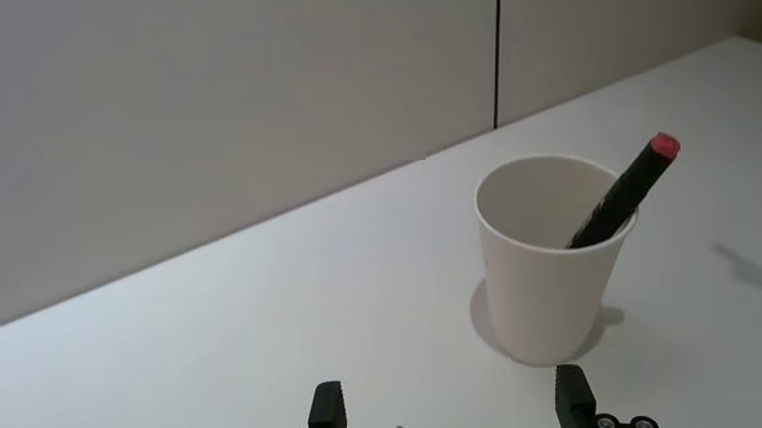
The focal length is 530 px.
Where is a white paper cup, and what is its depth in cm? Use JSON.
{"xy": [549, 262], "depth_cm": 29.6}
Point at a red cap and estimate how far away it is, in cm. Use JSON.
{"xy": [665, 146], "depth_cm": 26.6}
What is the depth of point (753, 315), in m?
0.398
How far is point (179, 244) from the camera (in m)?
0.464
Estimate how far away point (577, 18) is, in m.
0.586
